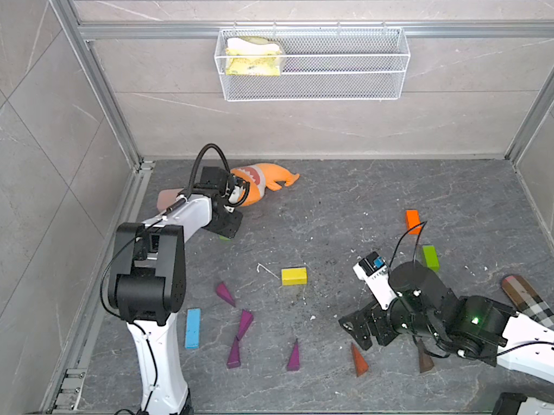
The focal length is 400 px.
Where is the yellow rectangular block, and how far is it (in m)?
(299, 276), 0.951 m
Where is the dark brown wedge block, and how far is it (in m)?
(426, 362), 0.820 m
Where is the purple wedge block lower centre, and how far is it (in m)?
(294, 360), 0.832 m
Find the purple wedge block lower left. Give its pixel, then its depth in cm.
(234, 361), 82.7 cm
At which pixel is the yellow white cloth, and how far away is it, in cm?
(245, 56), 88.4 cm
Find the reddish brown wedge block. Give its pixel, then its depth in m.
(361, 365), 0.824 m
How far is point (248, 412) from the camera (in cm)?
78.9
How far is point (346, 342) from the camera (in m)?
0.871
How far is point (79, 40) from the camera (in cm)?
93.5
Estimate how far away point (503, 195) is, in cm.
114.7
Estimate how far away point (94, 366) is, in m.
0.846
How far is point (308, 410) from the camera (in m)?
0.791
